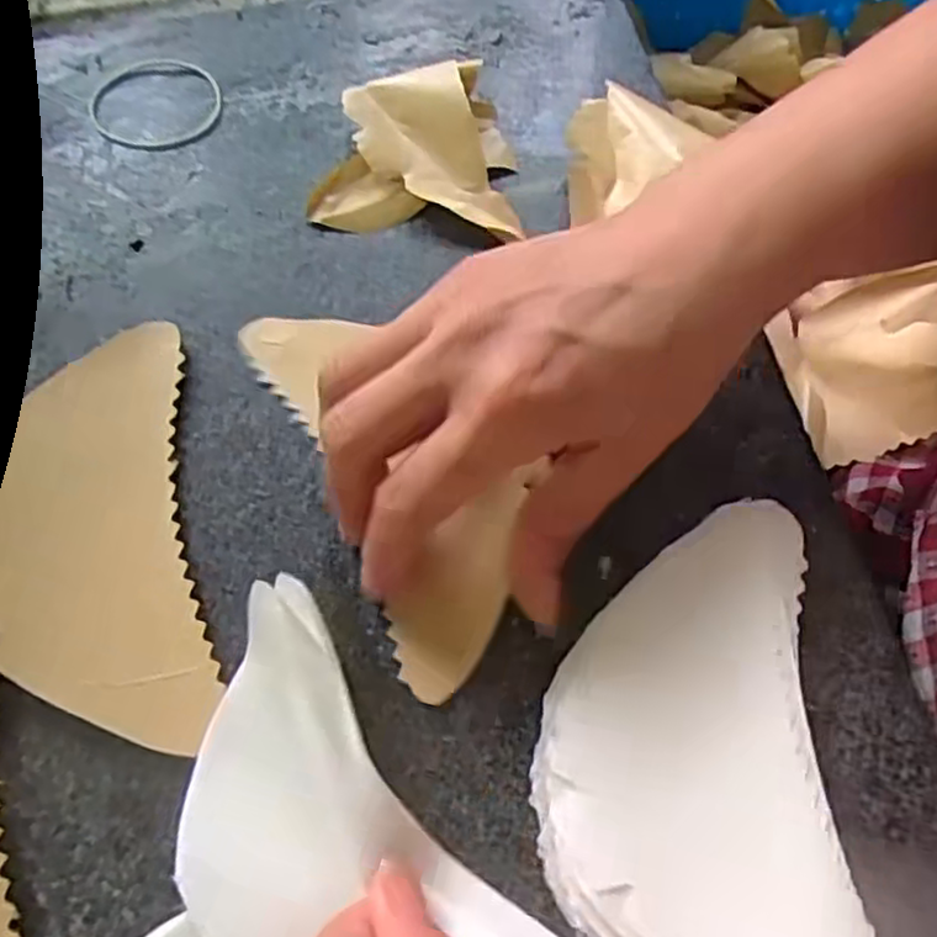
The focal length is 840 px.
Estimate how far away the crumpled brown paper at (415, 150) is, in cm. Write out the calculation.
Endpoints: (307, 219), (519, 219)
Physical size ≈ 8.8 cm
Size in the image = 519 - 307 = 212 px
Distance from the camera = focal length × physical size / size in the image = 840 × 8.8 / 212 = 34.9 cm
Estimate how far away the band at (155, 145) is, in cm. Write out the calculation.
Endpoints: (88, 107), (223, 106)
Physical size ≈ 6.0 cm
Size in the image = √((223 - 88)² + (107 - 106)²) = 135 px
Distance from the camera = focal length × physical size / size in the image = 840 × 6.0 / 135 = 37.3 cm
